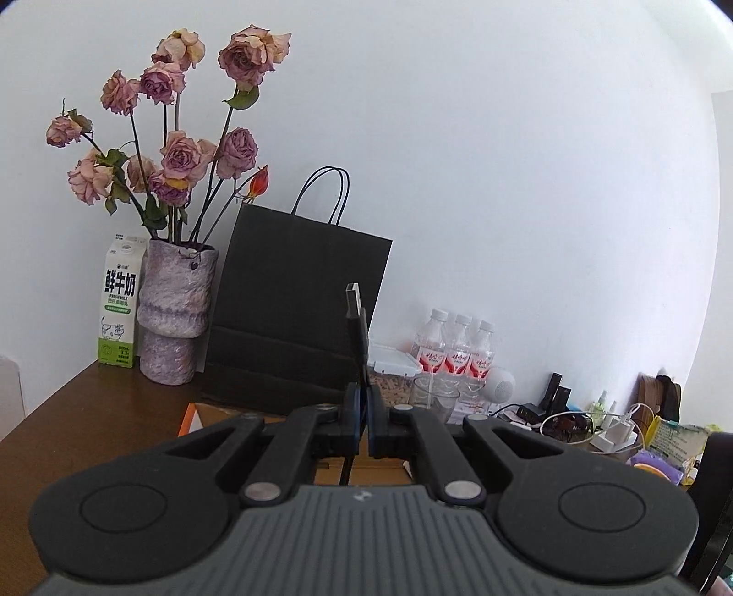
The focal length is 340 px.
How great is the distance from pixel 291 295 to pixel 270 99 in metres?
0.391

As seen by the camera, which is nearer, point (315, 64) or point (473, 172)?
point (315, 64)

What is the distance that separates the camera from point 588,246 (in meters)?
0.766

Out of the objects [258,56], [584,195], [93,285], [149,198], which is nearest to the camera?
[258,56]

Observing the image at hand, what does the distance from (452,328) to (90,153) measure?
0.718m

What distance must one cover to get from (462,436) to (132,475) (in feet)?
0.273

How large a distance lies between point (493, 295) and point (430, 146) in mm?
352

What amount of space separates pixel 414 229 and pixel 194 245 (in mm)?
412

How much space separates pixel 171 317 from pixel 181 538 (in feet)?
1.720

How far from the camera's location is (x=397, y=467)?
476mm

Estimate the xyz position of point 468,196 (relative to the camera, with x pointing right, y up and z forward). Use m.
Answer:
(0.221, 0.234, 0.674)

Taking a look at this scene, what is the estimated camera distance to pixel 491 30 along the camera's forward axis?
60.5 cm

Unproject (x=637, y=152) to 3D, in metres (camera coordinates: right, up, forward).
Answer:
(0.888, 0.500, 0.759)

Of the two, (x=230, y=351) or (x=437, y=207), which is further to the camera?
(x=437, y=207)

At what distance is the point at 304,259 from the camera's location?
0.531 m

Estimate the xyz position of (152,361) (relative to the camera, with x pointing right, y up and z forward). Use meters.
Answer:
(-0.364, -0.094, 0.502)

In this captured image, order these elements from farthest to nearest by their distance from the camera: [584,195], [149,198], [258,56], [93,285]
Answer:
1. [584,195]
2. [93,285]
3. [149,198]
4. [258,56]

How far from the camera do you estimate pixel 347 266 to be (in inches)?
21.29

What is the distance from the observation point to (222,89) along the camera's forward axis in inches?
20.95

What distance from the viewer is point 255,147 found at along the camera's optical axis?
422 mm

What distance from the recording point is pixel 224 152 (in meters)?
0.404

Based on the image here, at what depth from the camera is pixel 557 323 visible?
0.785 meters

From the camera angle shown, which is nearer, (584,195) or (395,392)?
(395,392)
